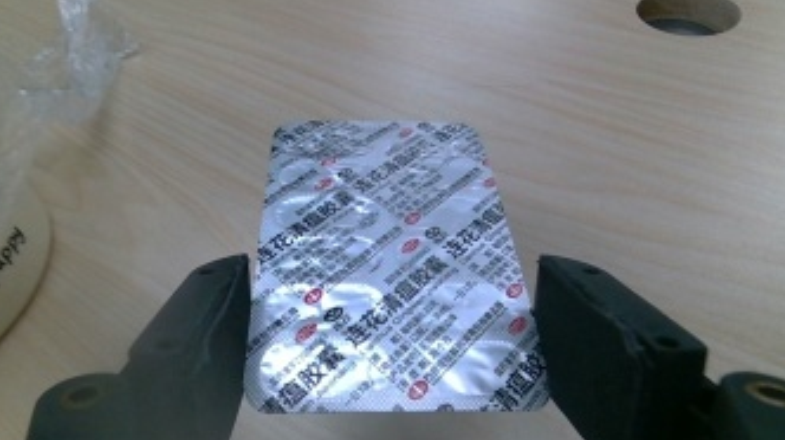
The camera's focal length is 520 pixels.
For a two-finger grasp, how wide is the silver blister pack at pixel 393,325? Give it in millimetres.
49 mm
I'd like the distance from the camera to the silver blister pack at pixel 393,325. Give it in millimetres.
87 mm
